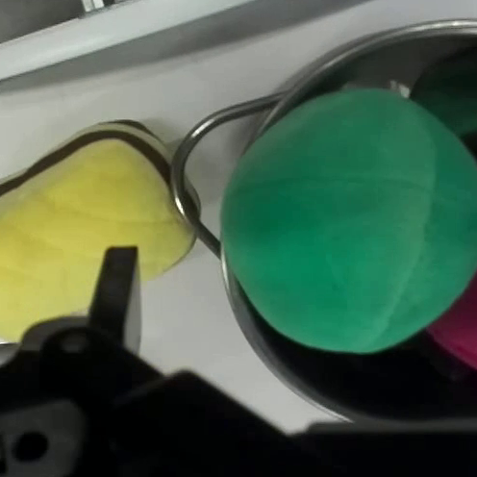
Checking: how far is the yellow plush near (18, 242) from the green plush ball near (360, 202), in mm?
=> 106 mm
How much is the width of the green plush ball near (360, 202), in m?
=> 0.060 m
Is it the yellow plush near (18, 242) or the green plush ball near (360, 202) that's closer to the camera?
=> the green plush ball
